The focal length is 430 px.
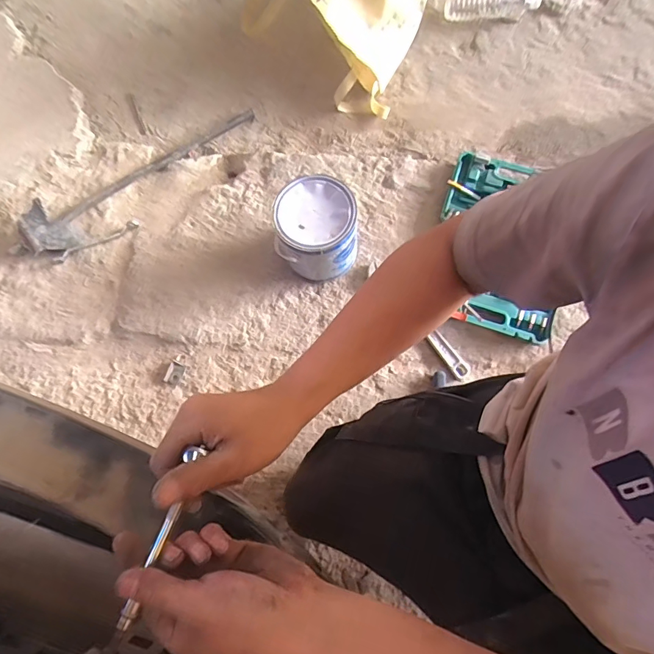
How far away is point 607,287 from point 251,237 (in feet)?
2.587

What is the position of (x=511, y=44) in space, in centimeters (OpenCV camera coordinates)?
(45.0, -68.8, 105.8)

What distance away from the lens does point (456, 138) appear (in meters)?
1.031

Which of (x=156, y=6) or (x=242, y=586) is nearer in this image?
(x=242, y=586)

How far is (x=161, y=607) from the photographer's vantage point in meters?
0.277

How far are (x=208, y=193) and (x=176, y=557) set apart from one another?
2.769 ft

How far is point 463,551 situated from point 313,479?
9.61 inches

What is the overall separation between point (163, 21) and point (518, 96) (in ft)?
2.996

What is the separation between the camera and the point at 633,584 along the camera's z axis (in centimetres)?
31.2

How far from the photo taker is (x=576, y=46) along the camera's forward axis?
3.452ft

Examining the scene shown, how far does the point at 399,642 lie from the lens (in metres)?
0.272

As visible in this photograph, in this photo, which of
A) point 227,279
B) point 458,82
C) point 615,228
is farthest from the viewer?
point 458,82

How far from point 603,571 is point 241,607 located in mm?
282

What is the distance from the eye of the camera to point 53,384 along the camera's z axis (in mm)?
883

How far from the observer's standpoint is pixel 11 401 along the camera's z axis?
404 mm

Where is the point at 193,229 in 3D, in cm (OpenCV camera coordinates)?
(-29.5, -21.5, 95.9)

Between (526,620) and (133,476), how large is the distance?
44.2 cm

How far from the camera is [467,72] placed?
40.89 inches

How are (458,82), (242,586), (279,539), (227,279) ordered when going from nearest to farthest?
(242,586) → (279,539) → (227,279) → (458,82)

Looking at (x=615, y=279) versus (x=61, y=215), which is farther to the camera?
(x=61, y=215)

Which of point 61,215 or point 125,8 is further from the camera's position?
point 125,8

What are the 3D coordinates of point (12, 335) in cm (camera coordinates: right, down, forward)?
(-65.3, 1.7, 90.0)

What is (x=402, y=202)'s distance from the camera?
96.8 centimetres
